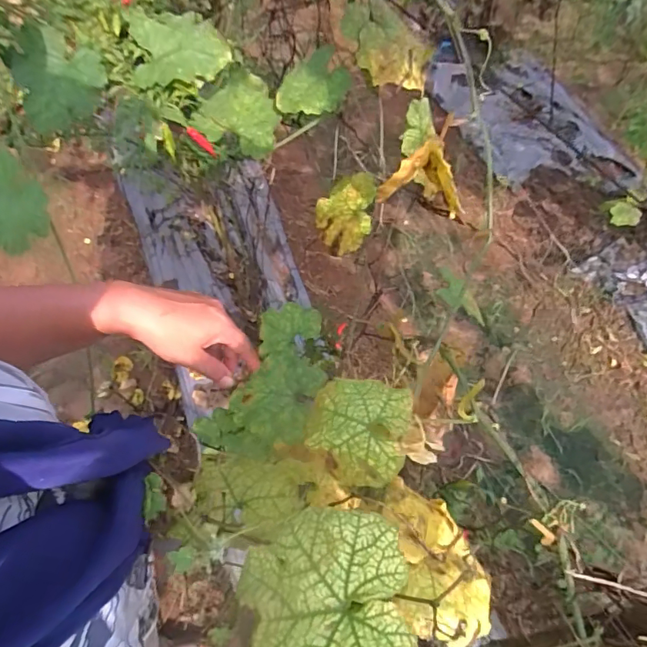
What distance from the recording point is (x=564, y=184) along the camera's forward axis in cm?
206.6

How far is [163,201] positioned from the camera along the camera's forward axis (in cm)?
165.8

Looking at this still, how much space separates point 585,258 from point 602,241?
0.093 metres

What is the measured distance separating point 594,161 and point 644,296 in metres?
0.695

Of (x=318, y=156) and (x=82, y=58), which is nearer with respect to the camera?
(x=82, y=58)

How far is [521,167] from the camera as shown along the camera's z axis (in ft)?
6.964

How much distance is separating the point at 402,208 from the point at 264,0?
122.2cm

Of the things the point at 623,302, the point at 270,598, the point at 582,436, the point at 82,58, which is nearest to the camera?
the point at 270,598

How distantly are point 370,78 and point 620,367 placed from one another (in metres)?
1.448

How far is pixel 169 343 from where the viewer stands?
42.3 centimetres

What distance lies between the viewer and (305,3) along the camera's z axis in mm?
757

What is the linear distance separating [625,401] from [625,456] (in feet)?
0.593

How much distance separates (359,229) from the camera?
0.626m

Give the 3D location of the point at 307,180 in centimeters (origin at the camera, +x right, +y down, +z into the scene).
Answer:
(-7.6, -56.9, 206.9)

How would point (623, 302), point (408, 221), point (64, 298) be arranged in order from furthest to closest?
point (408, 221) → point (623, 302) → point (64, 298)

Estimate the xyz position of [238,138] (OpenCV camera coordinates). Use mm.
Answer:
(-111, -229, 642)

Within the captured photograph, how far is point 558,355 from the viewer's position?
1.695 metres

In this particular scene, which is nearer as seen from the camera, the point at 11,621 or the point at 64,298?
the point at 11,621

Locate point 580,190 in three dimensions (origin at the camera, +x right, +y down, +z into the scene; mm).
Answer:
(981, -494, 2034)

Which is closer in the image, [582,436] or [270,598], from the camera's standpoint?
[270,598]

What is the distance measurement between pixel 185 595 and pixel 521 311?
1.436m

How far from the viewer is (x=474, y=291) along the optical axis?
184.2 centimetres

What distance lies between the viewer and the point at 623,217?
1.613 metres
